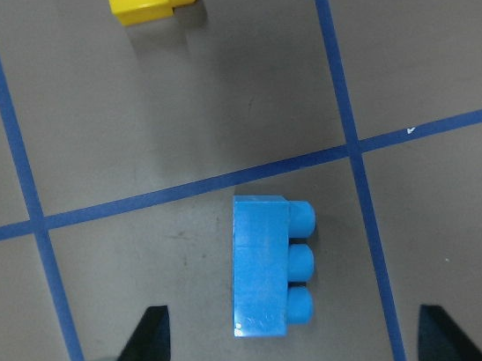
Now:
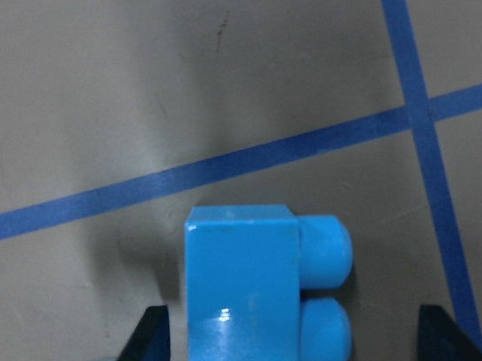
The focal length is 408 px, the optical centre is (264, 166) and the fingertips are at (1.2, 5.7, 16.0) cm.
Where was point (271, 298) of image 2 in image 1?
[274, 240]
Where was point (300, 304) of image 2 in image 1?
[289, 244]
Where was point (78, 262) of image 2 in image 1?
[174, 224]
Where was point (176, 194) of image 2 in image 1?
[225, 188]
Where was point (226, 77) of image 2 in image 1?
[252, 127]
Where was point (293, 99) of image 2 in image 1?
[287, 140]
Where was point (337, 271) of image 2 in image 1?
[307, 228]
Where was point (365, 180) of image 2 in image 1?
[324, 183]
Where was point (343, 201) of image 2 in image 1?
[312, 194]
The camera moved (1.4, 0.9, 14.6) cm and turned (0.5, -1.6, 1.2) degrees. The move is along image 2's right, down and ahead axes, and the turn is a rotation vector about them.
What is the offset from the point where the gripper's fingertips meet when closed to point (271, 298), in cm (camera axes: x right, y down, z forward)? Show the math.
Same point in image 1: (274, 240)
Lens distortion: small
Corrected for the turn = (274, 240) rotated by (-0.5, 1.6, -1.2) degrees = (287, 243)
Parallax in y = 243 - 298 = -55 px
Pixels from centre = 243 - 166 = 77 px
Depth = (focal length · move down - pixels from centre · move ahead) / parallax = (408 · 0.9 - 77 · 14.6) / (-55) = (367.2 - 1124.2) / (-55) = -757 / (-55) = 13.8 cm
Right of the camera = (x - centre x) · depth / focal length = (271 - 264) · 13.8 / 408 = 0.2 cm
Down from the camera = (y - centre y) · depth / focal length = (298 - 166) · 13.8 / 408 = 4.5 cm
Offset = (right, down, depth) - fingertips = (0.2, 4.5, 13.8) - (1.2, 5.7, 16.0) = (-1.0, -1.2, -2.2) cm
Would closing now pinch that exact spot? maybe
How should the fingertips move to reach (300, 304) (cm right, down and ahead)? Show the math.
Same point in image 1: (289, 244)
Lens distortion: small
Corrected for the turn = (289, 244) rotated by (-0.5, 1.6, -1.2) degrees = (302, 247)
Parallax in y = 247 - 304 = -57 px
Pixels from centre = 247 - 166 = 81 px
Depth = (focal length · move down - pixels from centre · move ahead) / parallax = (408 · 0.9 - 81 · 14.6) / (-57) = (367.2 - 1182.6) / (-57) = -815.4 / (-57) = 14.3 cm
Right of the camera = (x - centre x) · depth / focal length = (300 - 264) · 14.3 / 408 = 1.3 cm
Down from the camera = (y - centre y) · depth / focal length = (304 - 166) · 14.3 / 408 = 4.8 cm
Offset = (right, down, depth) - fingertips = (1.3, 4.8, 14.3) - (1.2, 5.7, 16.0) = (0.1, -0.9, -1.7) cm
Would closing now pinch that exact spot? maybe
